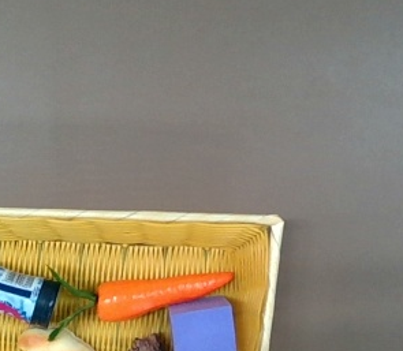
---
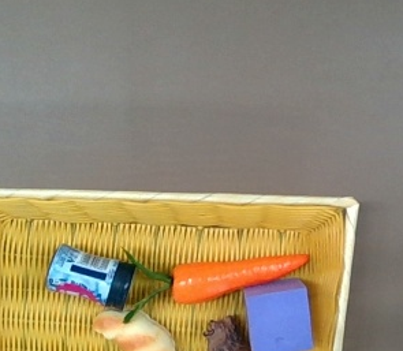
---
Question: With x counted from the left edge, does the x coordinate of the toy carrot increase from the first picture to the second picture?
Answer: yes

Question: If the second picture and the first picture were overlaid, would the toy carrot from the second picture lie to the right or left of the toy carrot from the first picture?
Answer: right

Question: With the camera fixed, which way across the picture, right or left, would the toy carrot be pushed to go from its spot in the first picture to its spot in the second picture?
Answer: right

